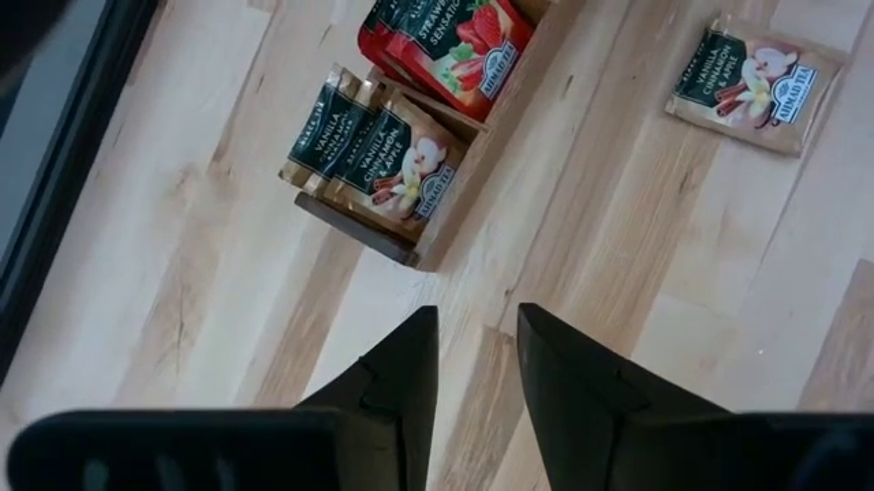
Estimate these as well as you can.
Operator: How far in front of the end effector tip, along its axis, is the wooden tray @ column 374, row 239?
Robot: Around 11.1 cm
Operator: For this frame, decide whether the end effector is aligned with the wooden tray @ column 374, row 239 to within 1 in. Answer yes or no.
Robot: No
